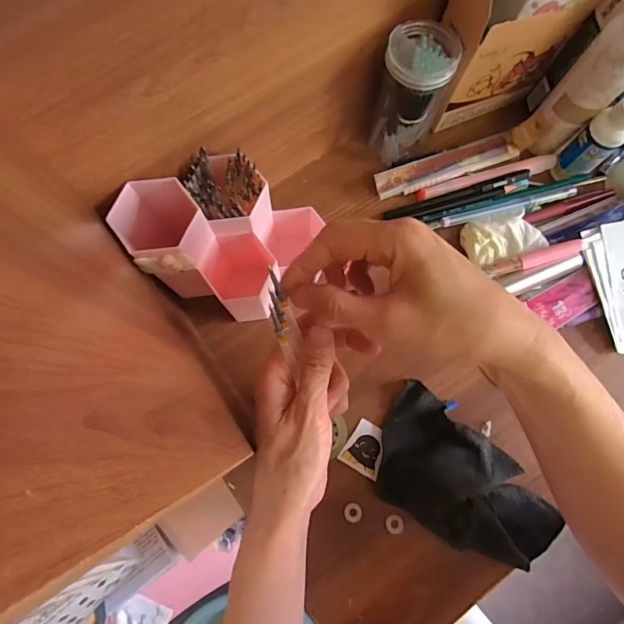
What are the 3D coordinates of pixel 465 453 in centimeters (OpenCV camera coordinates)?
(12.8, 11.8, 35.1)

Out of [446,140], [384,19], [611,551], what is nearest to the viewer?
[611,551]

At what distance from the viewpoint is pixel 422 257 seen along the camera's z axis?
8.37 inches

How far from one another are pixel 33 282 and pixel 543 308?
398mm

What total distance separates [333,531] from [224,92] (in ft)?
1.167

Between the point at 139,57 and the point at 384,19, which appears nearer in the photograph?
the point at 139,57

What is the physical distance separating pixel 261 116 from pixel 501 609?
4.025 ft

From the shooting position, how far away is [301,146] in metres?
0.412

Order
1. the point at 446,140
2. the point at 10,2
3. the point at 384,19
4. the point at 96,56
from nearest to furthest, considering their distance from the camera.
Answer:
the point at 10,2 → the point at 96,56 → the point at 384,19 → the point at 446,140

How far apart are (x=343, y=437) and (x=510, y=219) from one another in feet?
0.838

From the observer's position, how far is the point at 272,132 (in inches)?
14.31

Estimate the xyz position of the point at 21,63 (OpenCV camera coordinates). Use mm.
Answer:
(-136, -117, 198)

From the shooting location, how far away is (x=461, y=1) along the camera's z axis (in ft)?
1.105

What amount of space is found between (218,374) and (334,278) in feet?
0.526

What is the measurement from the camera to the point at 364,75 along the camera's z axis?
0.375 meters

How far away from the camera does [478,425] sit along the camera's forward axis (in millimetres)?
372

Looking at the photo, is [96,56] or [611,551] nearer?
[96,56]

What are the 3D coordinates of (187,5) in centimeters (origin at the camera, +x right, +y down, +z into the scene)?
(-6.5, -16.1, 22.2)

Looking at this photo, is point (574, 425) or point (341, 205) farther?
point (341, 205)

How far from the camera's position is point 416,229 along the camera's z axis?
221mm

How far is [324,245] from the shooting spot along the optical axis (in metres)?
0.237

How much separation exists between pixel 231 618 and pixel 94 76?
312mm

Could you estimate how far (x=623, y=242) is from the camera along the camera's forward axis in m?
0.384
